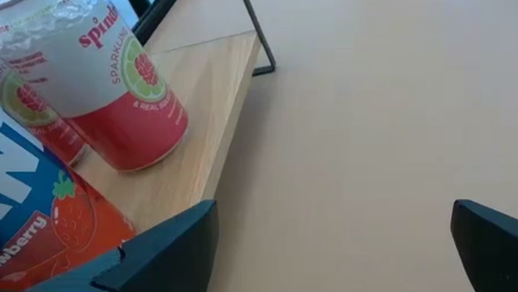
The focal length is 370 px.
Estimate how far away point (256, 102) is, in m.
0.365
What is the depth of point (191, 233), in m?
0.085
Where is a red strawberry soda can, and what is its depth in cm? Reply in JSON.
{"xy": [25, 222], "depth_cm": 14.9}
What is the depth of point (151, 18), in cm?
58.8
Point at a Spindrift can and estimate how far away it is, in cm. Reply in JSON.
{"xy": [55, 28], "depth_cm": 18.5}
